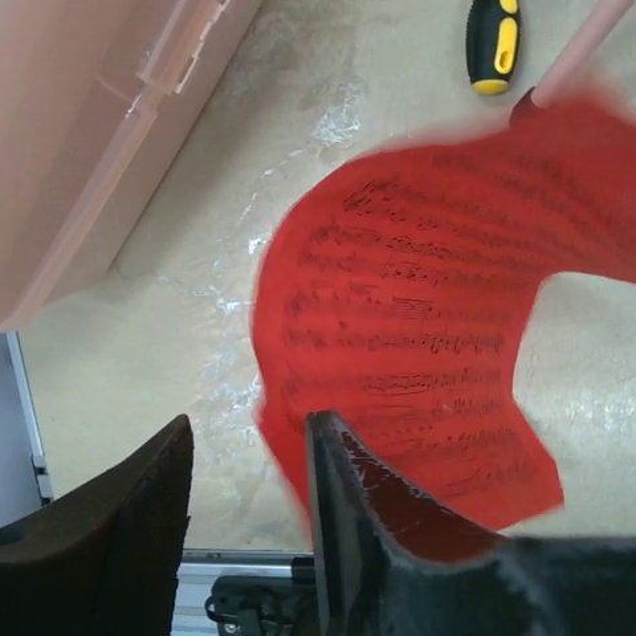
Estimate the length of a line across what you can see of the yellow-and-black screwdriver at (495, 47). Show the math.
Real span ≈ 2.9 cm
Endpoints: (465, 47), (518, 47)
Span in pixels = 518 - 465 = 53 px
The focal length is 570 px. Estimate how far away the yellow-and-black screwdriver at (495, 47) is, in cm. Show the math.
Distance = focal length · real span / span in pixels = 570 · 2.9 / 53 = 31.2 cm
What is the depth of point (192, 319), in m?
0.43
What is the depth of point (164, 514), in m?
0.11
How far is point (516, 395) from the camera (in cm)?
37.9
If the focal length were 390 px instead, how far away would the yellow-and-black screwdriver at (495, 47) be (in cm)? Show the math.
Distance = focal length · real span / span in pixels = 390 · 2.9 / 53 = 21.3 cm
